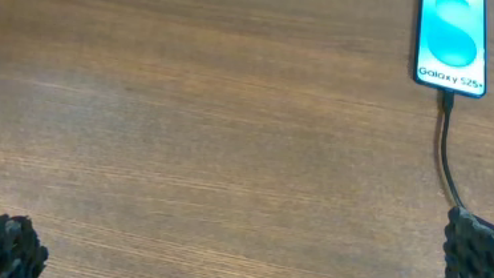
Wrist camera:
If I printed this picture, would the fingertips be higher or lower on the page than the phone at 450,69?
lower

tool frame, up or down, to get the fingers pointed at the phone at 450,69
down

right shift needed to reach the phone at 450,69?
yes

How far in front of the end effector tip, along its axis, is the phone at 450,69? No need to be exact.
35cm

